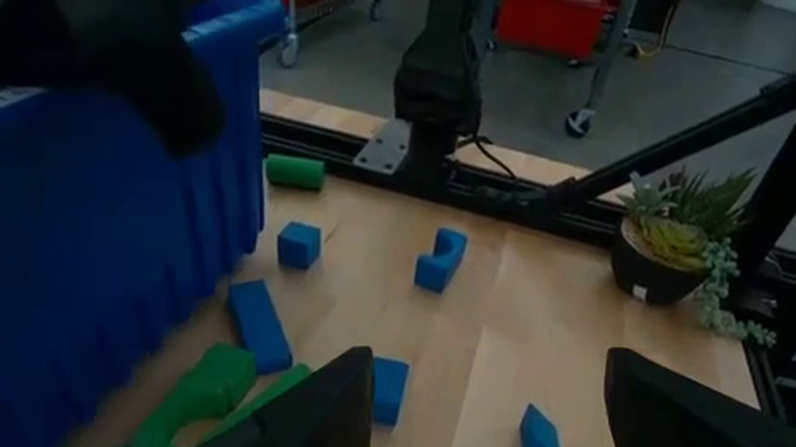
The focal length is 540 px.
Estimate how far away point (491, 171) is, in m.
0.643
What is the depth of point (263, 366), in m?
0.395
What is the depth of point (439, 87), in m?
0.539
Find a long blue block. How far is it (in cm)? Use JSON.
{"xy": [260, 324], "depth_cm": 41.8}
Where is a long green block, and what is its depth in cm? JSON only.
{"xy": [211, 391], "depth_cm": 35.1}
